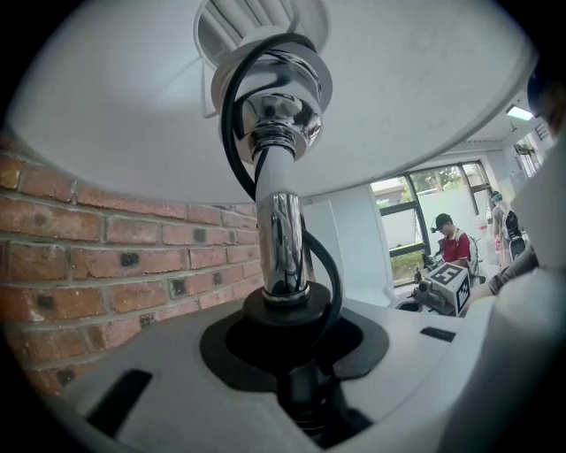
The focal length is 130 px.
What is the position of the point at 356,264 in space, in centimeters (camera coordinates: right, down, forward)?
(123.6, 63.4, 214.8)

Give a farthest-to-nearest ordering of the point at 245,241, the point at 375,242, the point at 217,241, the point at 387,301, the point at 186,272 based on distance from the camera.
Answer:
the point at 375,242 → the point at 387,301 → the point at 245,241 → the point at 217,241 → the point at 186,272

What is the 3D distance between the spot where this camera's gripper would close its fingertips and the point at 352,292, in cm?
207.9

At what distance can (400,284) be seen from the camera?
209.0 centimetres

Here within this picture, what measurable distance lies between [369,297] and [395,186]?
227.9cm

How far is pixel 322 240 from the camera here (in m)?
1.14

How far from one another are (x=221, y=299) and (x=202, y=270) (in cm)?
10.2

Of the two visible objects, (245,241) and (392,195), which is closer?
(245,241)

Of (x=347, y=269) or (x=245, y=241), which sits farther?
(x=347, y=269)

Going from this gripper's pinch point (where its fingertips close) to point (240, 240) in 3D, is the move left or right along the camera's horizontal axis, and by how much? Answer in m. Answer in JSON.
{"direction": "left", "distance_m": 0.172}

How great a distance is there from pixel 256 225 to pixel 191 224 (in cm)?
29.9

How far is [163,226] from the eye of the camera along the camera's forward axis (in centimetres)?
23.0

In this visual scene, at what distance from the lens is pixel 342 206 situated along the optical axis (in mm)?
2343

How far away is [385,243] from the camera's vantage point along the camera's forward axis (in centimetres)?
204.0

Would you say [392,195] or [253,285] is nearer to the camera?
[253,285]

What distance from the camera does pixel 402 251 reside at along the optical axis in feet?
6.93

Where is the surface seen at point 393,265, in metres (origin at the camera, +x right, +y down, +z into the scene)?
(2.133, 0.752, 2.180)

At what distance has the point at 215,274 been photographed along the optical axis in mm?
335

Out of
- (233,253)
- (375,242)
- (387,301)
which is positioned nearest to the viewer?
(233,253)

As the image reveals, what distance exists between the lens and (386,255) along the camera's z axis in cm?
200.6

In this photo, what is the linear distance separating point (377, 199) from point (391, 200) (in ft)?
0.99

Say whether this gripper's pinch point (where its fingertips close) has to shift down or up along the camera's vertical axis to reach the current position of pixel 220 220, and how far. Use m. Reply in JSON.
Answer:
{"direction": "up", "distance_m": 0.076}

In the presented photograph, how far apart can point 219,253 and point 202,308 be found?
0.16 metres

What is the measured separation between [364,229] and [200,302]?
8.201 feet

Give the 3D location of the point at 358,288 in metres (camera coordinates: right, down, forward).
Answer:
(1.126, 0.951, 1.834)

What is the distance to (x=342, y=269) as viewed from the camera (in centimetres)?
106.0

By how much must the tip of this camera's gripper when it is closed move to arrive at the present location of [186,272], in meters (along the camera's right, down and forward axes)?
(-0.241, 0.049, 0.150)
